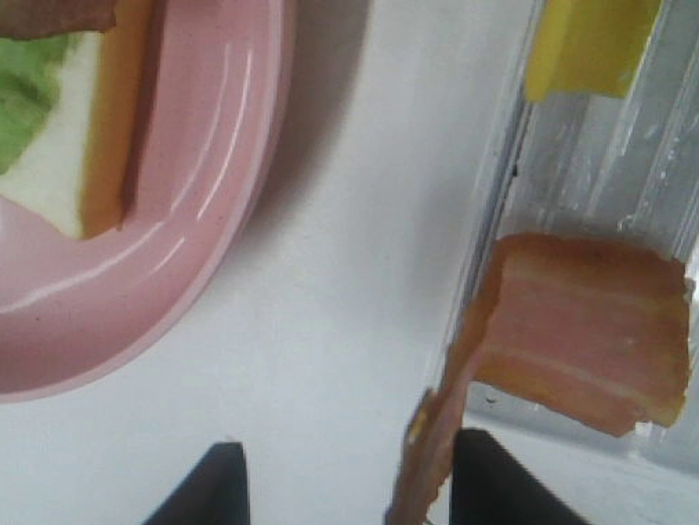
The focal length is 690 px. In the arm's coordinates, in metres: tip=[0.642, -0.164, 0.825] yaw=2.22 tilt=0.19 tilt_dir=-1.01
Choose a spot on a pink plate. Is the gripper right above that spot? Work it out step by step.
Pink plate: pixel (13, 310)
Where the gripper would land: (384, 329)
Offset right in the image ≈ -0.111 m
Offset up in the image ≈ -0.002 m
Image right, in the arm's axes = (cos(yaw), sin(yaw)) = (cos(2.22), sin(2.22)) = (-0.605, 0.797)
Image up, in the arm's axes = (-sin(yaw), cos(yaw)) = (-0.797, -0.605)
Move = offset right × image right + offset up × image up = -0.111 × (-0.605, 0.797) + (-0.002) × (-0.797, -0.605) = (0.069, -0.087) m
Target = tip + move = (0.642, -0.164) + (0.069, -0.087) = (0.711, -0.251) m
Length of the move = √(0.069² + (-0.087)²) = 0.111 m
Lined up (within 0.02 m)? 0.111 ≥ 0.02, so no
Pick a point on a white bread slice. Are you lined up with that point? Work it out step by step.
White bread slice: pixel (68, 176)
Where the gripper would land: (384, 329)
Offset right in the image ≈ -0.076 m
Offset up in the image ≈ 0.042 m
Image right, in the arm's axes = (cos(yaw), sin(yaw)) = (cos(2.22), sin(2.22)) = (-0.605, 0.797)
Image up, in the arm's axes = (-sin(yaw), cos(yaw)) = (-0.797, -0.605)
Move = offset right × image right + offset up × image up = -0.076 × (-0.605, 0.797) + 0.042 × (-0.797, -0.605) = (0.013, -0.086) m
Target = tip + move = (0.642, -0.164) + (0.013, -0.086) = (0.655, -0.250) m
Length of the move = √(0.013² + (-0.086)²) = 0.087 m
Lined up (within 0.02 m)? 0.087 ≥ 0.02, so no
